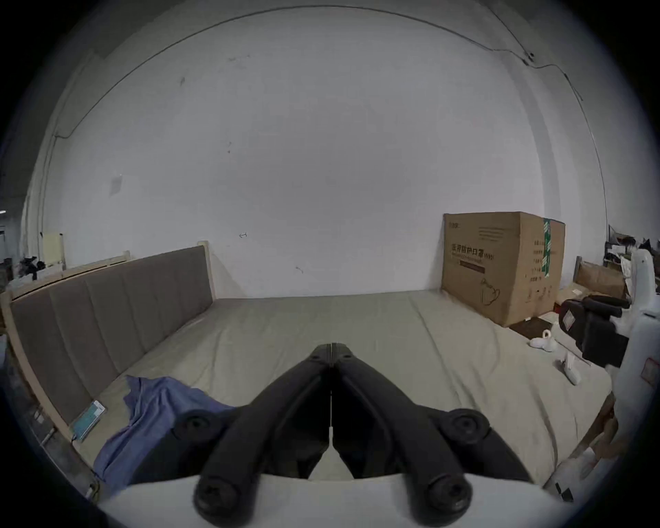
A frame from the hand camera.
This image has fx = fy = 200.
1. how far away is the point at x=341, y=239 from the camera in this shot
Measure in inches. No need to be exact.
44
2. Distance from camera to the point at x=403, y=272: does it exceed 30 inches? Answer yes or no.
Yes
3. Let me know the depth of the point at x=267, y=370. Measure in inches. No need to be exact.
20
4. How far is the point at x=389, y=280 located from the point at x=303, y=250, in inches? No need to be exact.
21
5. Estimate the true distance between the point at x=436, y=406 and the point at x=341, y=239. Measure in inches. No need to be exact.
36
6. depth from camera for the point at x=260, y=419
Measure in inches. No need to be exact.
2
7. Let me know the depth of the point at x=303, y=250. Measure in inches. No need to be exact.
44
